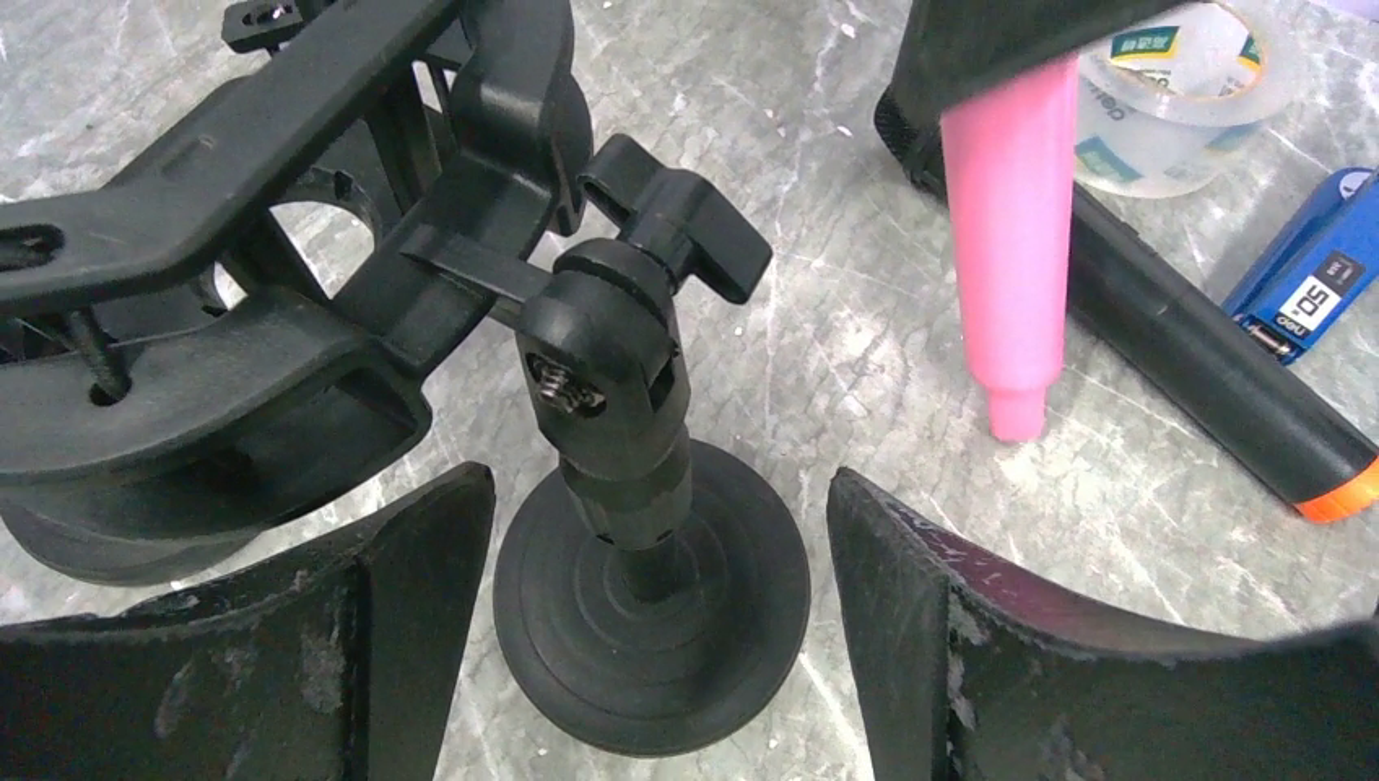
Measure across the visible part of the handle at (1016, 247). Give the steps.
True span ≈ 3.3 cm
Edge pixels: (955, 244), (1069, 250)
Apparent span = √((1069 − 955)² + (250 − 244)²) = 114 px
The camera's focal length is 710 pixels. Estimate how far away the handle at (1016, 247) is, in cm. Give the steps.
Depth = focal length × true span ÷ apparent span = 710 × 3.3 ÷ 114 = 20.6 cm
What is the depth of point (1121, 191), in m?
0.335
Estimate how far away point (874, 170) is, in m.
0.339
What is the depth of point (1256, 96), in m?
0.303
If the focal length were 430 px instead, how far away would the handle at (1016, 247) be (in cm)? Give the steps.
Depth = focal length × true span ÷ apparent span = 430 × 3.3 ÷ 114 = 12.4 cm
